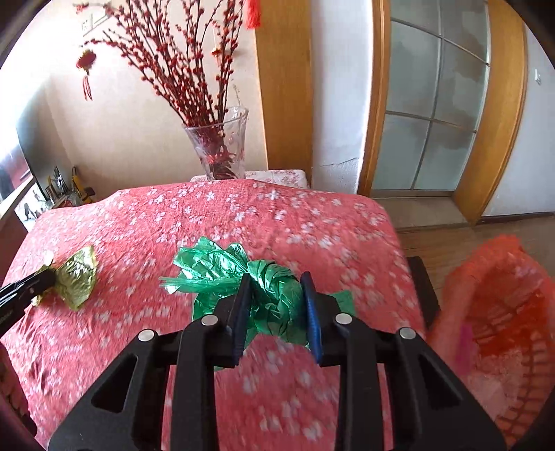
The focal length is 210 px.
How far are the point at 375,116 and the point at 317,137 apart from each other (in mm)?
224

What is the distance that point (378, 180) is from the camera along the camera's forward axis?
1178 mm

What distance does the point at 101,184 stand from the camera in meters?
0.80

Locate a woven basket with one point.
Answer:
(503, 312)

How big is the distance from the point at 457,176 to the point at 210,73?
62.93 inches

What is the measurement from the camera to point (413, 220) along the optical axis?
1109 mm

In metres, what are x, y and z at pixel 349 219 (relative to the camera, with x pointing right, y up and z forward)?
(0.069, 0.006, 0.196)

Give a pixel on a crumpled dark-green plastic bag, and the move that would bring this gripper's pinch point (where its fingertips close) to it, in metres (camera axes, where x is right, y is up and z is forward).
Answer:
(271, 295), offset (-0.004, 0.001, -0.023)

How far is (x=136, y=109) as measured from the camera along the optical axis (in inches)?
22.69

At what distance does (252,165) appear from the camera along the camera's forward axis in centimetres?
77.9

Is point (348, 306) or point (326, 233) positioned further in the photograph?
point (326, 233)

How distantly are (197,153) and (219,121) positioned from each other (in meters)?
0.08

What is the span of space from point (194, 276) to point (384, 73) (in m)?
0.75

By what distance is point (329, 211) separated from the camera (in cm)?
20.3

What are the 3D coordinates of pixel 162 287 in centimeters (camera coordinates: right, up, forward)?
(-9.6, -5.2, 15.7)

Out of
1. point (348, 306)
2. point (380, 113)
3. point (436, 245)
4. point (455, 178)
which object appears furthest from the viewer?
point (455, 178)

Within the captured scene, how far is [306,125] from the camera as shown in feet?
2.11

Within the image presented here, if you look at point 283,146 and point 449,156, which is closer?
point 283,146

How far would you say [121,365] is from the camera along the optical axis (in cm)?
4.6
